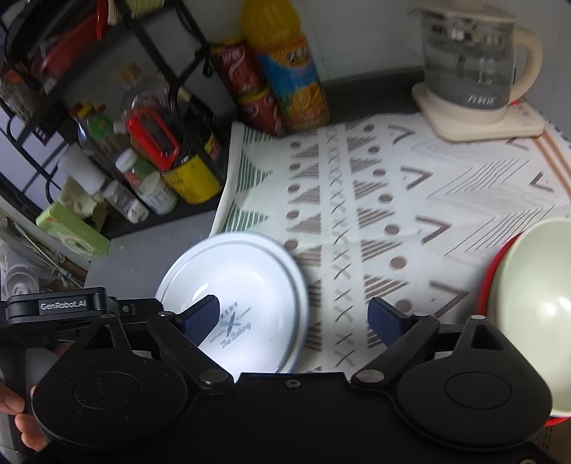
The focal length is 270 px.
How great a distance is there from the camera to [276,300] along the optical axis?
0.28m

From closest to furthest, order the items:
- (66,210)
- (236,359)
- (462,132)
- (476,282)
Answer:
1. (476,282)
2. (236,359)
3. (462,132)
4. (66,210)

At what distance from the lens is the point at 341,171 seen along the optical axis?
0.37m

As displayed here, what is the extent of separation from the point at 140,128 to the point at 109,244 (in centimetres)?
33.2

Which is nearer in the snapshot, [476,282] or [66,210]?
[476,282]

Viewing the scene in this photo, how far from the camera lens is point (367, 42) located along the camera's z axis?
1.189 feet

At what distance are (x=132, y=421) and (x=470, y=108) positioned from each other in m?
0.43

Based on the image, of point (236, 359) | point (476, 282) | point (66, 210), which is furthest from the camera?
point (66, 210)

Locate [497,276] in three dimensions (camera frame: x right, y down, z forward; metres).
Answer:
(0.144, 0.029, 0.145)

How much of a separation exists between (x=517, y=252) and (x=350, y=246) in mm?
184

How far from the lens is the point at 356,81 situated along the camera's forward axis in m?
0.42

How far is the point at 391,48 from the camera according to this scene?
366 millimetres

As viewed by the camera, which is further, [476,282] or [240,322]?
[240,322]

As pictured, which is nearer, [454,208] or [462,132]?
[454,208]

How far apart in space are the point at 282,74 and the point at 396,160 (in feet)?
0.68

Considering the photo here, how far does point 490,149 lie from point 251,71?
0.39 meters

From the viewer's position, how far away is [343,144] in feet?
1.29

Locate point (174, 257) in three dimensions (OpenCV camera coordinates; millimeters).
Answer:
(-190, 36, 396)

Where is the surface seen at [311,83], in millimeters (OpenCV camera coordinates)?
(29, -235, 363)

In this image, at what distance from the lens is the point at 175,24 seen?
12.06 inches

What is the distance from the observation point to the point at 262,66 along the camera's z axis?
0.34 meters

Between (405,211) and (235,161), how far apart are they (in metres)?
0.24

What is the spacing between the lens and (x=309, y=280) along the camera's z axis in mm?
293
